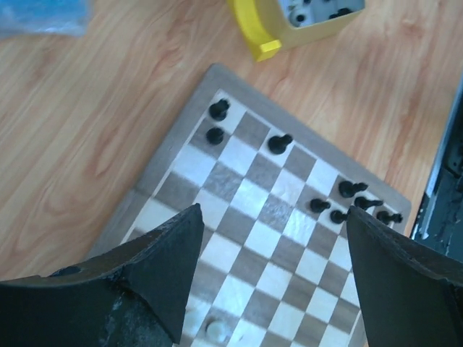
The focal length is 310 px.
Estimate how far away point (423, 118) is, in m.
0.450
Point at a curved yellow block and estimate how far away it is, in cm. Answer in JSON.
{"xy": [264, 45], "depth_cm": 33.0}
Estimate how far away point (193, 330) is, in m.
0.272
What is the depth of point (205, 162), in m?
0.291
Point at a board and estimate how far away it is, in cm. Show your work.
Location: (273, 287)
Opposite edges: (146, 166), (358, 319)
Apparent size = √((358 - 146)² + (319 - 166)²) = 261 px
Real size ≈ 26.9 cm
Depth = focal length × real size / apparent size = 310 × 26.9 / 261 = 32.0 cm
